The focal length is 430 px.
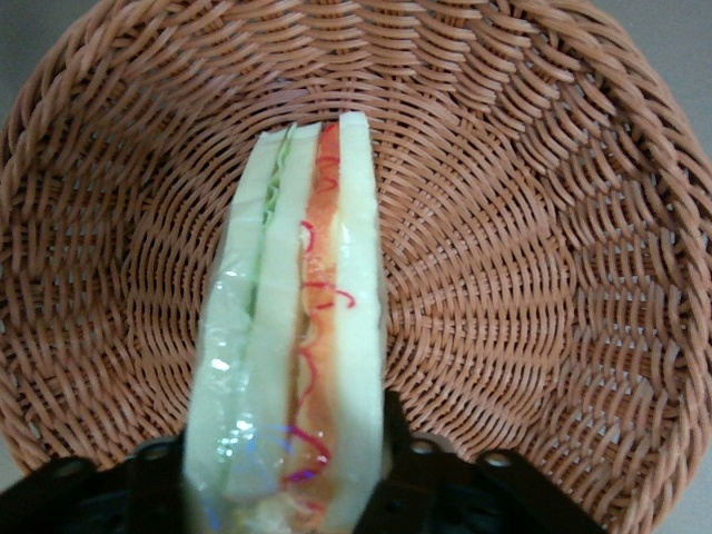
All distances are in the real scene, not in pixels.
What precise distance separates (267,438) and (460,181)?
0.438 ft

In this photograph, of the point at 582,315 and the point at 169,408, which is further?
the point at 169,408

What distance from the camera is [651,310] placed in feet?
0.544

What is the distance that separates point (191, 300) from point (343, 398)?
0.128 metres

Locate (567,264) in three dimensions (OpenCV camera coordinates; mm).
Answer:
(94, -4, 194)

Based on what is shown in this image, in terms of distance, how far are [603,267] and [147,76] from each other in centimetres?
20.0

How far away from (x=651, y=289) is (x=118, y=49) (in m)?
0.218

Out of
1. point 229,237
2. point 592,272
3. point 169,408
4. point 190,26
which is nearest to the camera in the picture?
point 229,237

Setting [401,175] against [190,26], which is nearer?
[190,26]

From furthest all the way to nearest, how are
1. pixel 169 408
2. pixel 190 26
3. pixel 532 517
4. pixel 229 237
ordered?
pixel 169 408, pixel 190 26, pixel 229 237, pixel 532 517

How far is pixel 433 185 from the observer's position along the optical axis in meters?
0.190

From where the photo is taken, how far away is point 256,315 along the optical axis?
11.7cm

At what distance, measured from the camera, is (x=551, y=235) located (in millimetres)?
193

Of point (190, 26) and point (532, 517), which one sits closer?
point (532, 517)

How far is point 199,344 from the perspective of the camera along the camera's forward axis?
0.390 feet

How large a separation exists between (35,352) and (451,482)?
0.181m

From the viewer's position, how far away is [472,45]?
16.0 centimetres

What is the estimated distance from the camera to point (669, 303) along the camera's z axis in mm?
159

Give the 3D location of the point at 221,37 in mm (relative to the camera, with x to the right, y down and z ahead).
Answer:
(-52, -90, 164)

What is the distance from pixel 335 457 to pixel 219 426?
0.029 metres

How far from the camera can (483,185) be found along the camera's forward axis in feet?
0.619

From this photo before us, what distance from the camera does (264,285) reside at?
122 millimetres

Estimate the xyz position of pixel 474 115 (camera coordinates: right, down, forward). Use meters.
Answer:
(0.050, -0.068, 0.185)
